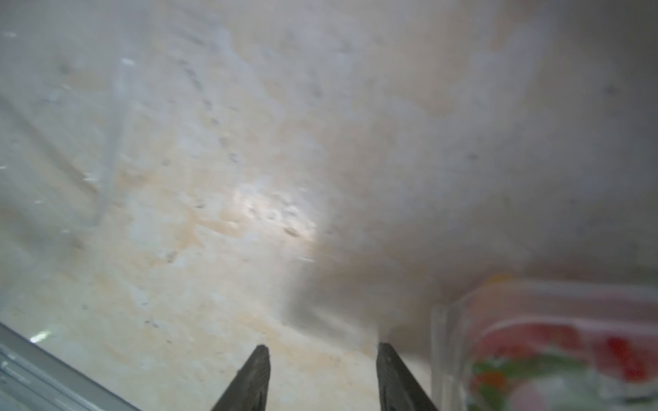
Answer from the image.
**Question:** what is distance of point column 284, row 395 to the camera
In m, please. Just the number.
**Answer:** 0.122

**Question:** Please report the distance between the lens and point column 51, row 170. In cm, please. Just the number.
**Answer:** 10.7

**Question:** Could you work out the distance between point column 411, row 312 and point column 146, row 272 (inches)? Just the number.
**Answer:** 5.0

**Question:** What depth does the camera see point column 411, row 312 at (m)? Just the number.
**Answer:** 0.086

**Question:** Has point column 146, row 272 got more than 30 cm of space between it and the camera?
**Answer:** nope

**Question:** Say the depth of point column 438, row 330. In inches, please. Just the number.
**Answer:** 3.4

